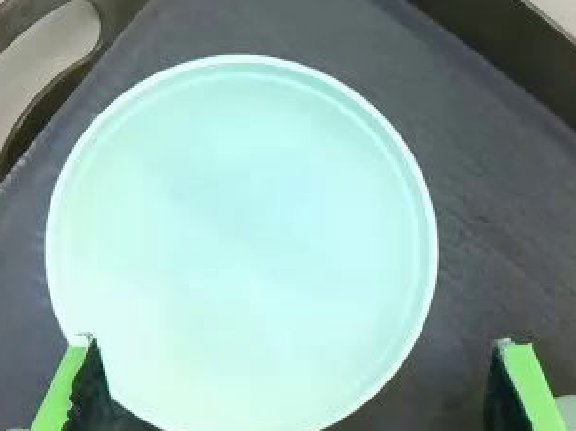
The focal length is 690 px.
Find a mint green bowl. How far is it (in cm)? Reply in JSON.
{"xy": [245, 243], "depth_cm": 20.4}
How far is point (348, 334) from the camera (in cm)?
20.1
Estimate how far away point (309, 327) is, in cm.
20.2
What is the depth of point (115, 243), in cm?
19.2
